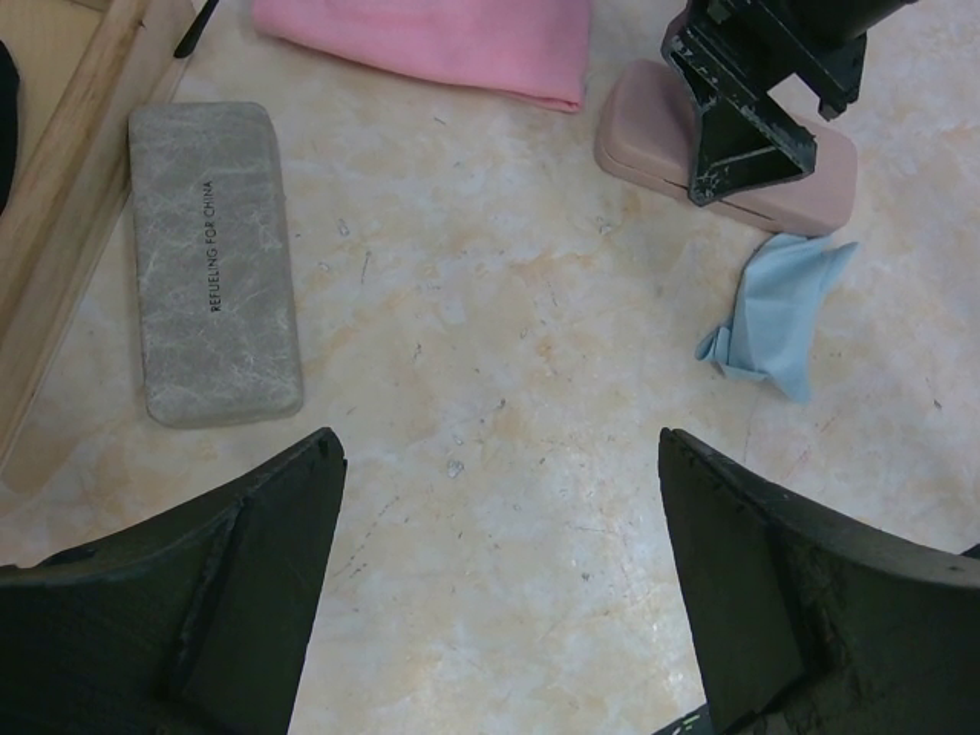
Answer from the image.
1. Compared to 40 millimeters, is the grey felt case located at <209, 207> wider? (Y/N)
Y
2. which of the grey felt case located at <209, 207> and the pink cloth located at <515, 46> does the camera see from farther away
the pink cloth
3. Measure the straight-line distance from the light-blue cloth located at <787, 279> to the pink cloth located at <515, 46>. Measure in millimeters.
220 millimeters
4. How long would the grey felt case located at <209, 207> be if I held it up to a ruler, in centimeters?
16.0 centimeters
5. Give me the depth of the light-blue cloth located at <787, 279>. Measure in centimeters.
37.2 centimeters
